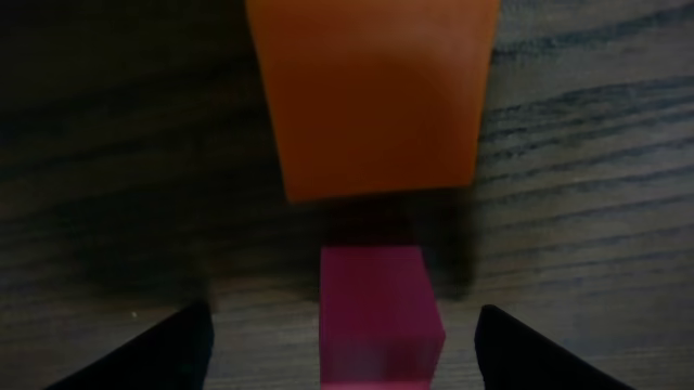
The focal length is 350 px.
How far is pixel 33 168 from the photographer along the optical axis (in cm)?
7.5

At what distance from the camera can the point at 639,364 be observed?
130mm

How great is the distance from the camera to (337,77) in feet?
0.129

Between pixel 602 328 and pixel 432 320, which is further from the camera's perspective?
pixel 602 328

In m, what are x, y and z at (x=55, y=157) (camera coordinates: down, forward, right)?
(-0.008, 0.073, -0.060)

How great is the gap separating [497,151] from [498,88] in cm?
1.4

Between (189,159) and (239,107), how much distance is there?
0.055ft

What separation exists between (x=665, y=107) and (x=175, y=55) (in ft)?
0.319

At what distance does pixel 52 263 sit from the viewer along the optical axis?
0.091m

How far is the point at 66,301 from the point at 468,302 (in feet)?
0.385

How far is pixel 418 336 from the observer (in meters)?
0.068

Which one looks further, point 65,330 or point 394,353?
point 65,330

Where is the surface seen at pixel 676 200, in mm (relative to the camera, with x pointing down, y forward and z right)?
(1, 86, 83)

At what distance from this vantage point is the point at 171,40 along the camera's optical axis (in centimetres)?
6.1

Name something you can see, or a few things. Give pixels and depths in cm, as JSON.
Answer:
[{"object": "smooth orange cube", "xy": [374, 98], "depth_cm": 4.1}, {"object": "translucent magenta cube", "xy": [378, 309], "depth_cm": 7.3}]

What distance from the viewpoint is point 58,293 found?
0.320 ft

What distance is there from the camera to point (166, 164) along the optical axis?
7.5 cm

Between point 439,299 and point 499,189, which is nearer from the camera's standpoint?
point 499,189
